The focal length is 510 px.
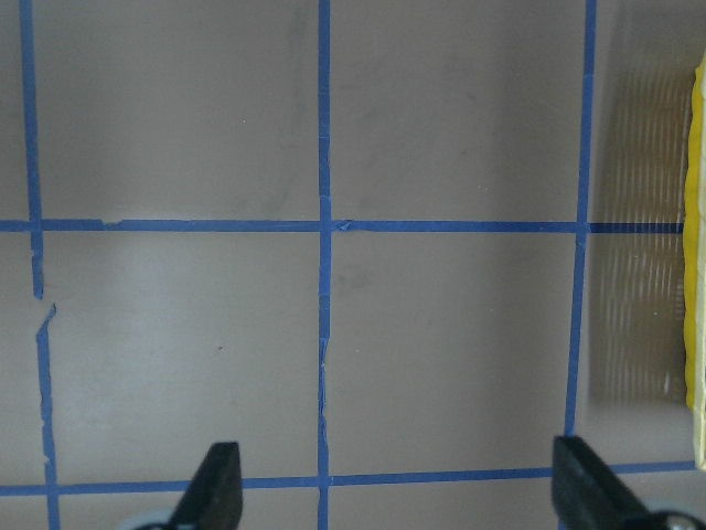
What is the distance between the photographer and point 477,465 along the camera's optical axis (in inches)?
19.49

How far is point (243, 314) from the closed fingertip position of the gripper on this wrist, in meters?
0.32

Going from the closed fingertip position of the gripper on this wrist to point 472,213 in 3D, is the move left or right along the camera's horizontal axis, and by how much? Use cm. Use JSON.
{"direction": "right", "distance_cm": 9.3}

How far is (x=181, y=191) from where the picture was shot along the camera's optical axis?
1.450ft

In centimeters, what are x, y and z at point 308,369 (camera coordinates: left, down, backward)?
(4.7, 9.9, -47.0)

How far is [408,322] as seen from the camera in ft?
1.55

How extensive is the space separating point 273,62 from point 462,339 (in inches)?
11.85

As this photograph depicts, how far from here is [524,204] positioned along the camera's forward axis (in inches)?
18.52

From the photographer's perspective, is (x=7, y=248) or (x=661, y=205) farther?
(x=661, y=205)

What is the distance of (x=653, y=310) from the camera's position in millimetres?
494

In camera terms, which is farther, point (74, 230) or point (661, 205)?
point (661, 205)

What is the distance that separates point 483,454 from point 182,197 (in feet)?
1.21

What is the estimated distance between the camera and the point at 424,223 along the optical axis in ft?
1.52

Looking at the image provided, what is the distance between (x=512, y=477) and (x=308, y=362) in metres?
0.23

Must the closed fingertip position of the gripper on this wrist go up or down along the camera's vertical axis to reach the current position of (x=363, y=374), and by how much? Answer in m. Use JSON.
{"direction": "down", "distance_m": 0.045}

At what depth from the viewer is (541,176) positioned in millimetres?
469

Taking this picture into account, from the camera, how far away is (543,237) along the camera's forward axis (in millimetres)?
476

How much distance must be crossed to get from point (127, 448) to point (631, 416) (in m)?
0.48

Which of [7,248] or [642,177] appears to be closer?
[7,248]

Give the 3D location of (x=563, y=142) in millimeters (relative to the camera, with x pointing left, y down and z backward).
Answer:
(-187, -109, -467)

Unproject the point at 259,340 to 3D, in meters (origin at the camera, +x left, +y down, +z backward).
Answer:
(0.091, 0.072, -0.463)

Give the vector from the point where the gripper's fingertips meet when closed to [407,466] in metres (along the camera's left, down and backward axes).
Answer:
(-0.035, 0.136, -0.329)

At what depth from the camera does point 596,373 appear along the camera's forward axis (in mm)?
496

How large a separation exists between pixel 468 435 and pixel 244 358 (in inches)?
8.88

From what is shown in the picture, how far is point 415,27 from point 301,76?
0.355 feet
